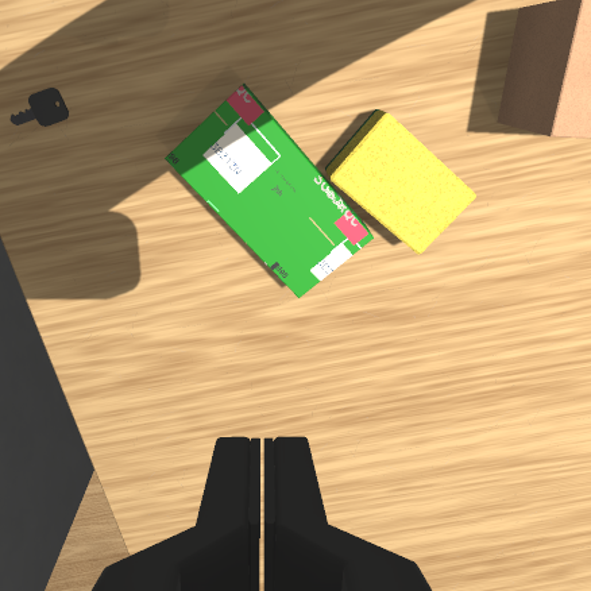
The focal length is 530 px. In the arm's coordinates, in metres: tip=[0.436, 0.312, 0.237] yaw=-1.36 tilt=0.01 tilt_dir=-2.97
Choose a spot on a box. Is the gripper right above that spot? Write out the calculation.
Box: at (269, 192)
Going straight down, the gripper lands at: (262, 196)
Gap right in the picture ≈ 0.005 m
Gap up in the picture ≈ 0.002 m
Picture right, in the arm's axes = (cos(yaw), sin(yaw)) = (cos(-1.36), sin(-1.36)) = (0.209, -0.978)
Picture up, in the arm's axes = (-sin(yaw), cos(yaw)) = (0.978, 0.209)
Move = gap right * picture right + gap up * picture up = 0.005 * (0.209, -0.978) + 0.002 * (0.978, 0.209) = (0.003, -0.004) m
Goal = tip + move = (0.436, 0.312) + (0.003, -0.004) = (0.439, 0.308) m
Distance to move = sqrt(0.003^2 + (-0.004)^2) = 0.005 m
Lined up (within 0.02 m)? 0.005 < 0.02, so yes
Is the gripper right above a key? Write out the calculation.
Key: at (43, 108)
Going straight down, the gripper lands at: (262, 196)
Gap right in the picture ≈ -0.162 m
Gap up in the picture ≈ 0.056 m
Picture right, in the arm's axes = (cos(yaw), sin(yaw)) = (cos(-1.36), sin(-1.36)) = (0.209, -0.978)
Picture up, in the arm's axes = (-sin(yaw), cos(yaw)) = (0.978, 0.209)
Move = gap right * picture right + gap up * picture up = -0.162 * (0.209, -0.978) + 0.056 * (0.978, 0.209) = (0.021, 0.170) m
Goal = tip + move = (0.436, 0.312) + (0.021, 0.170) = (0.457, 0.482) m
Distance to move = sqrt(0.021^2 + 0.170^2) = 0.171 m
Lined up (within 0.02 m)? 0.171 >= 0.02, so no
